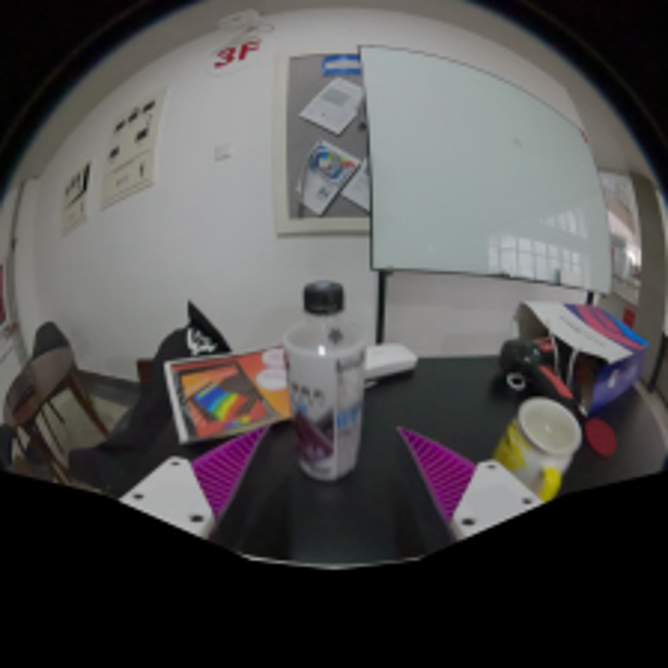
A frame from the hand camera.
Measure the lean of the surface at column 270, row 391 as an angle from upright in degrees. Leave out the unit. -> 90
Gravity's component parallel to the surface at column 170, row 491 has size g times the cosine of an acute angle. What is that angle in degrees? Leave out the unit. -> 68
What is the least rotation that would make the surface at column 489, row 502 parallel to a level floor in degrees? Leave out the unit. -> 25
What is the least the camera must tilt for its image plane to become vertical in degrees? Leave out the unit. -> 24
